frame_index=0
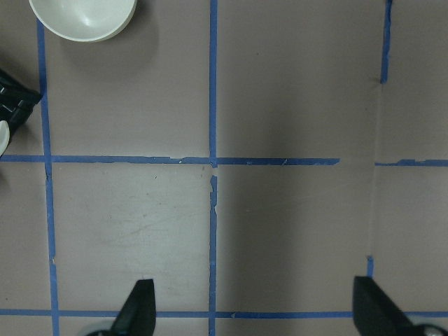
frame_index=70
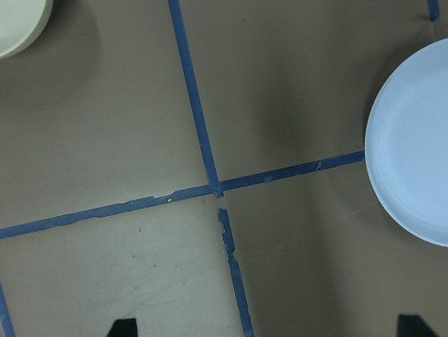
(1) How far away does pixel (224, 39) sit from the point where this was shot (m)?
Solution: 0.423
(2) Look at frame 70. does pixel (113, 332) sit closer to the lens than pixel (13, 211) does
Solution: Yep
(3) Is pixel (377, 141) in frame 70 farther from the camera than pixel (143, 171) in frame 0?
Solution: Nope
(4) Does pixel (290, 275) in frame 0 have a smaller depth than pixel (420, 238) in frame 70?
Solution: Nope
